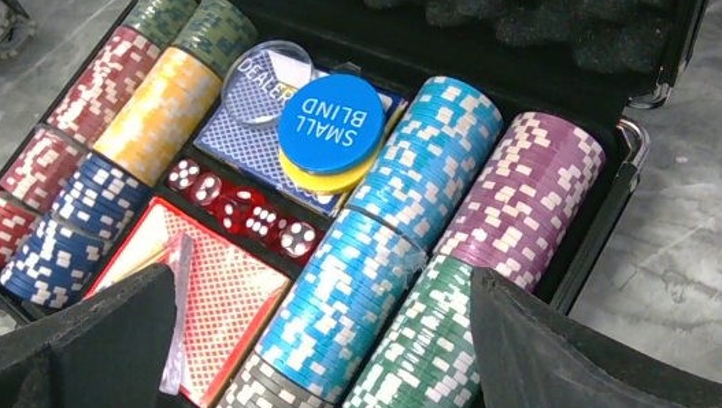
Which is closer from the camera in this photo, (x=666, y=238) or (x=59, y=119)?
(x=666, y=238)

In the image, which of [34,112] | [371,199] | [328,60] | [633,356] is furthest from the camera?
[34,112]

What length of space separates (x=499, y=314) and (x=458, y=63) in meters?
0.165

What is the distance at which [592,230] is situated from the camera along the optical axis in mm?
221

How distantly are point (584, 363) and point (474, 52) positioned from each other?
194 mm

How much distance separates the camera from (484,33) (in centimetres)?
25.7

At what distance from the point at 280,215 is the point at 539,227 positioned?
11.5 centimetres

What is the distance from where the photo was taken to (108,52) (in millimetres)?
323

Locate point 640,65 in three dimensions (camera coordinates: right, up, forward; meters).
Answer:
(0.100, 0.050, 0.216)

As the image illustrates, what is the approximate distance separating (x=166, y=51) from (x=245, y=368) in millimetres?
177

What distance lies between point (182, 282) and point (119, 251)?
47 mm

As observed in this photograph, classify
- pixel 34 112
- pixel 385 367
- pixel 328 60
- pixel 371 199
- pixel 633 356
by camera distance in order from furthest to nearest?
pixel 34 112 → pixel 328 60 → pixel 371 199 → pixel 385 367 → pixel 633 356

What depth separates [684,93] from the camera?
0.267m

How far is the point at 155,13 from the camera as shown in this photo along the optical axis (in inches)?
12.98

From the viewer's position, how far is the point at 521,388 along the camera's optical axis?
103 millimetres

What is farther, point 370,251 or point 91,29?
point 91,29

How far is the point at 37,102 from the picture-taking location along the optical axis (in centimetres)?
39.8

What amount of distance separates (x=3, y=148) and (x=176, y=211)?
7.28 inches

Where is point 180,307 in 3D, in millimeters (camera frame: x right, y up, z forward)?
(-81, -46, 263)

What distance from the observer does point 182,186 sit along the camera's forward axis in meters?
0.295

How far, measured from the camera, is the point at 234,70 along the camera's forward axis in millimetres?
309

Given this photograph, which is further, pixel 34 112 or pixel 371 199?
pixel 34 112

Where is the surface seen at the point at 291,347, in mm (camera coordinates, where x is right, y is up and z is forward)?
(-26, -53, 221)
